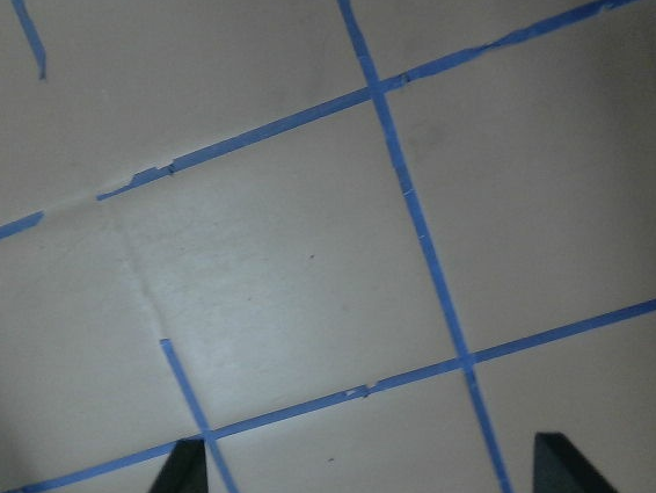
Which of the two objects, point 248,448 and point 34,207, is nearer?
point 34,207

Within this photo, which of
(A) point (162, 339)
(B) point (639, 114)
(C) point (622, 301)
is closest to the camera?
(B) point (639, 114)

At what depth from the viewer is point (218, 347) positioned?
47.9cm

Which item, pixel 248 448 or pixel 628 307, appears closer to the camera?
pixel 628 307

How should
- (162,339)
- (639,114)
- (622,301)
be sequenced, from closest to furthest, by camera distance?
(639,114), (622,301), (162,339)

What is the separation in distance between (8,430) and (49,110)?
30.8 cm

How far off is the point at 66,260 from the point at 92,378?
0.113 m

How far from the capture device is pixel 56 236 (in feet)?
1.534

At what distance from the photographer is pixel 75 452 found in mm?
514

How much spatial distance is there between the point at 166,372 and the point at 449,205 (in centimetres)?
29.1

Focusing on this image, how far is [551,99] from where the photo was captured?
0.414 meters

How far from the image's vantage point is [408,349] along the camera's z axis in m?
0.467

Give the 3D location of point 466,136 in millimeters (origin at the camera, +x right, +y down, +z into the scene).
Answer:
(109, -86, 425)

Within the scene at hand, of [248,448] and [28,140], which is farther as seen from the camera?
[248,448]

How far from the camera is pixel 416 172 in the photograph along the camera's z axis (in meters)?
0.433

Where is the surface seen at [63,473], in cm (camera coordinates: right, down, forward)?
(-25.9, 22.2, 52.1)

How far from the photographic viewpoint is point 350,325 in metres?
0.466

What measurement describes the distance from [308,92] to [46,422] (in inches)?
15.48

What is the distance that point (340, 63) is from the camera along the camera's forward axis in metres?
0.420

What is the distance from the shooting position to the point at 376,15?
1.347 ft

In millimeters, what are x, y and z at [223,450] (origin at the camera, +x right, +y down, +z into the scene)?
(-98, 191, 502)

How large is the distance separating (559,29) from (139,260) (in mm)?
383

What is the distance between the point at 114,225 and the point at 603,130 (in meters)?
0.404
